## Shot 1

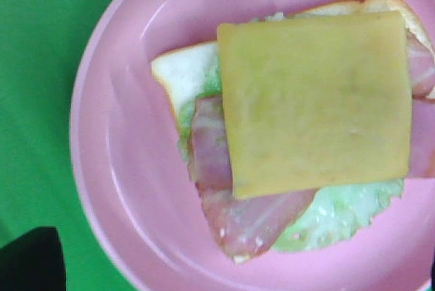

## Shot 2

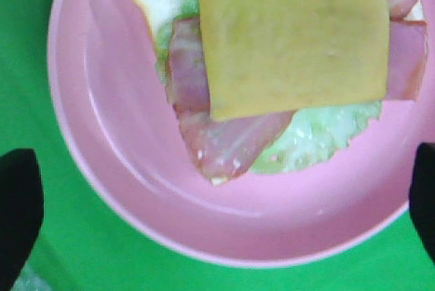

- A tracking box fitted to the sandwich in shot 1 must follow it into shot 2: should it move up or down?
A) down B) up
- B
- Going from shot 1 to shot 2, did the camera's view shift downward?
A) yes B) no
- A
